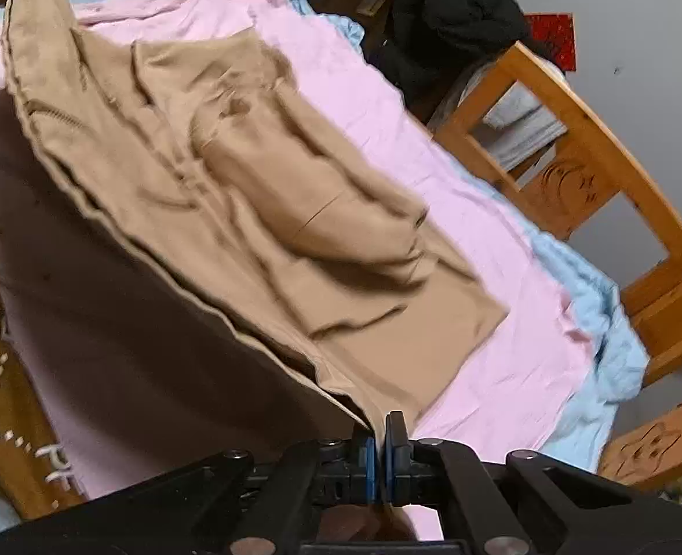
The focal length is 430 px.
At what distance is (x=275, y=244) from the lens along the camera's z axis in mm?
390

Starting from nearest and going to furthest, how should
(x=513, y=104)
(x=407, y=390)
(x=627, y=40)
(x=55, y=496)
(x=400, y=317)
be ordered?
(x=55, y=496) < (x=407, y=390) < (x=400, y=317) < (x=513, y=104) < (x=627, y=40)

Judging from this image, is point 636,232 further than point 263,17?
Yes

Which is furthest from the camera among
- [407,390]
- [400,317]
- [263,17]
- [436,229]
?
[263,17]

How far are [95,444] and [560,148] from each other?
77.8 centimetres

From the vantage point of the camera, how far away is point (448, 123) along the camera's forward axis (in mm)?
785

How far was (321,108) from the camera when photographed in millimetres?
624

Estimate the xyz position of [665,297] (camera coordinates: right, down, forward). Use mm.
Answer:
(568, 21, 606)

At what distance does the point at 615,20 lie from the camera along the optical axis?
5.185 feet

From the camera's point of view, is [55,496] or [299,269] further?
[299,269]

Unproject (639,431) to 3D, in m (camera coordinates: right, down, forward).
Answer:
(0.435, 0.217, 0.492)

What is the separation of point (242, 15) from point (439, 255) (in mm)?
534

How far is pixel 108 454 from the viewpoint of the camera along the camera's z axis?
9.32 inches

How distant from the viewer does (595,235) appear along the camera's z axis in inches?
80.12

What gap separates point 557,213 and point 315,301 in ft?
1.80

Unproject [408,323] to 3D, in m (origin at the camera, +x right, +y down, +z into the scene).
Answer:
(0.069, 0.047, 0.441)

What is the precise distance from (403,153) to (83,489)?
61.2 centimetres

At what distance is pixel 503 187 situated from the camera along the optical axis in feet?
2.51

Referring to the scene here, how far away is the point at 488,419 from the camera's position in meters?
0.42

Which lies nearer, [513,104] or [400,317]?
[400,317]

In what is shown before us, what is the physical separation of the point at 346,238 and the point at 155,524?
13.45 inches

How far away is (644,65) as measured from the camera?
157.2 cm

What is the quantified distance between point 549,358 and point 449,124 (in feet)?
1.57
